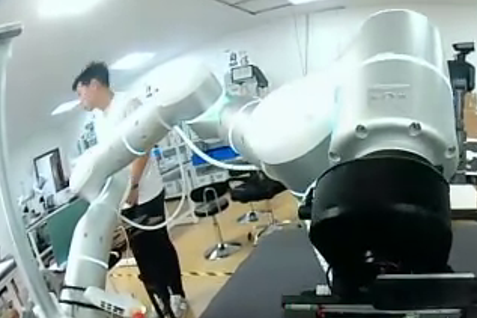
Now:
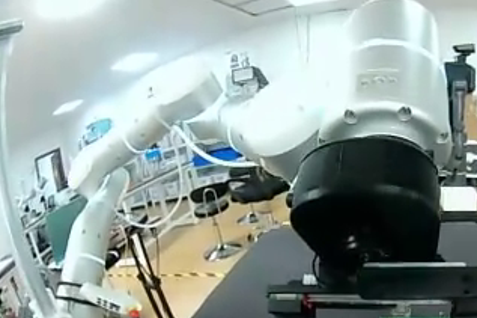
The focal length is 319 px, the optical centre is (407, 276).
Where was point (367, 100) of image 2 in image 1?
[378, 115]
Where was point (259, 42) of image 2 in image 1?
[258, 41]
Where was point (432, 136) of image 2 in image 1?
[441, 151]
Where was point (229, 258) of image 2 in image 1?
[230, 257]
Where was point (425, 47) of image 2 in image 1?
[430, 61]
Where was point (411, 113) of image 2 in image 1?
[421, 129]
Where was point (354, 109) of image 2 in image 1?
[365, 124]
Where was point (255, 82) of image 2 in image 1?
[253, 80]
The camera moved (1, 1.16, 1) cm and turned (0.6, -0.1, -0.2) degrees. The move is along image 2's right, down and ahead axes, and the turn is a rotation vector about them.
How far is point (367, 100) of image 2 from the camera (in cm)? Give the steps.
Same point in image 1: (378, 115)
Lens distortion: too large to triangulate
Estimated depth ≈ 17.5 cm
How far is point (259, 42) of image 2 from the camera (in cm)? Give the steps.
Same point in image 1: (258, 41)
Lens distortion: too large to triangulate
Estimated depth ≈ 320.3 cm
